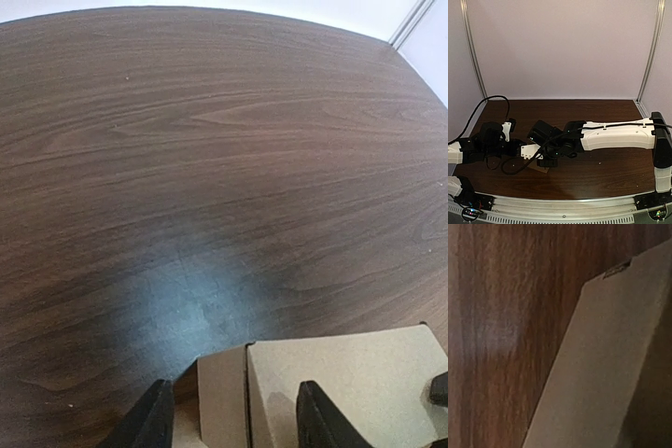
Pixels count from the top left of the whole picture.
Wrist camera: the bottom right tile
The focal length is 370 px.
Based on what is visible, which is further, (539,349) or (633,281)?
(539,349)

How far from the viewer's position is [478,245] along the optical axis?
190 millimetres

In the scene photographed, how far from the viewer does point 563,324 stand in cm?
20.1

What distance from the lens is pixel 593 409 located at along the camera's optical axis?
5.04 inches

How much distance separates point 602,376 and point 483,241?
0.10m

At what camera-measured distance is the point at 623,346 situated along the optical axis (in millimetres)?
123

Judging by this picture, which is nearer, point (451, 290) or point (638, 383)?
point (638, 383)

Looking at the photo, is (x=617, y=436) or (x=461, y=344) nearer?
(x=617, y=436)

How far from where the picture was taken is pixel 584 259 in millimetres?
204

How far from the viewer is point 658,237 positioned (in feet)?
0.71

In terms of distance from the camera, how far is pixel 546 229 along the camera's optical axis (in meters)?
0.20

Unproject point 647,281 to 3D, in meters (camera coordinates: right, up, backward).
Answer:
(0.029, 0.018, -0.123)

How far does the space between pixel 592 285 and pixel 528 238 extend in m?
0.04

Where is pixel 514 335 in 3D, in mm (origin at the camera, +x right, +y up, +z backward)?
(-24, 0, -195)

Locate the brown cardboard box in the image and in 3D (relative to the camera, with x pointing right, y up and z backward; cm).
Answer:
(635,400), at (2.1, -1.8, -10.4)

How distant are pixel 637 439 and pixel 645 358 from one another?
2.4cm

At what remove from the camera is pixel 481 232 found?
7.51 inches
